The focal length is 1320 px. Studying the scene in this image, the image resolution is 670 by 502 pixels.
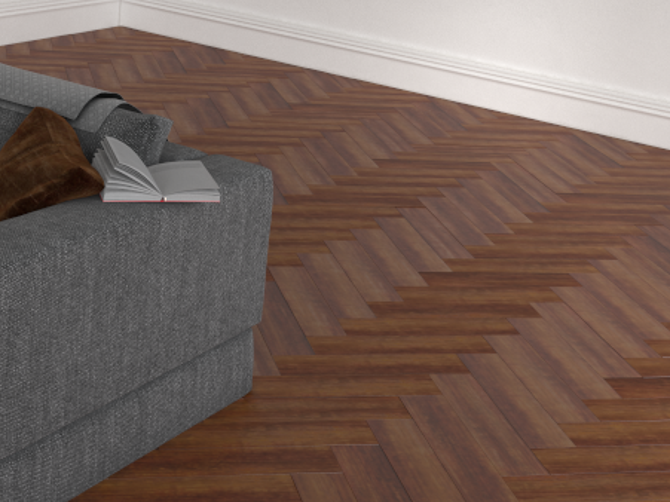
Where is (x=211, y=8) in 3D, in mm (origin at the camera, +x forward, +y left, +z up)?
(7922, 750, 1479)

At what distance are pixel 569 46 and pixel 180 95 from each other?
204cm

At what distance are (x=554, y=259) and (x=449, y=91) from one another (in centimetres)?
247

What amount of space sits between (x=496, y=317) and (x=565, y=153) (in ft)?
7.41

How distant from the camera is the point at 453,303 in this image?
14.6ft

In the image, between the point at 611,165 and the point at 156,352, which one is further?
the point at 611,165

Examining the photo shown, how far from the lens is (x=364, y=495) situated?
3.22 meters

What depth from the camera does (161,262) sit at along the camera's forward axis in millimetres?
3110

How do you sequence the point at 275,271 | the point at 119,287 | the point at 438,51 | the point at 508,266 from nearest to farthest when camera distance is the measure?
the point at 119,287
the point at 275,271
the point at 508,266
the point at 438,51

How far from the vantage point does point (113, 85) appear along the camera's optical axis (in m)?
6.79

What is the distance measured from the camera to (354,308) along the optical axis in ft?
14.1

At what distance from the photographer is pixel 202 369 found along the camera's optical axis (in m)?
3.41

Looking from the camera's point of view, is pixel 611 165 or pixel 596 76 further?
pixel 596 76

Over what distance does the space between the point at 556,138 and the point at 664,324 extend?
2.36m

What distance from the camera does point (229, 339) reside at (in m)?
3.52

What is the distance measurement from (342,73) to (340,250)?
2.94 m

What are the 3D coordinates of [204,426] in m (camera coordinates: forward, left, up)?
(3.44, 0.34, -0.45)

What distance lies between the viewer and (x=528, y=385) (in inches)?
154

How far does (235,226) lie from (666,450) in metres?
1.31

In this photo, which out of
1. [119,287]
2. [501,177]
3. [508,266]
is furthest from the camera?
[501,177]

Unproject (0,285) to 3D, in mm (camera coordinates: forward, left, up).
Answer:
(2632, 672, -70)

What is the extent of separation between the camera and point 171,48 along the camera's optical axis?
7810mm
